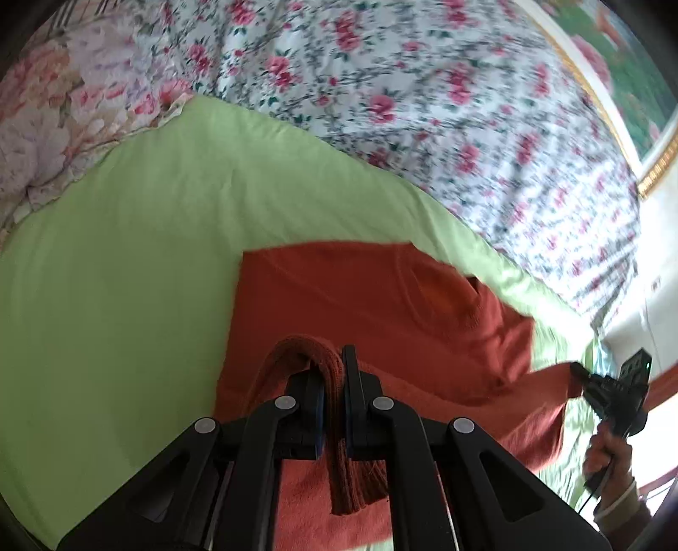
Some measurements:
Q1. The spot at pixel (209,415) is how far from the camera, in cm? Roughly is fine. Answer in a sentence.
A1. The spot at pixel (209,415) sits 17 cm from the camera.

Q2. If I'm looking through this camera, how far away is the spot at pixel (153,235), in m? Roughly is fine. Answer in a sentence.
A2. Relative to the camera, the spot at pixel (153,235) sits at a depth of 0.21 m.

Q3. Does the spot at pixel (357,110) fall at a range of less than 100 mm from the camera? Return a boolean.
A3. false

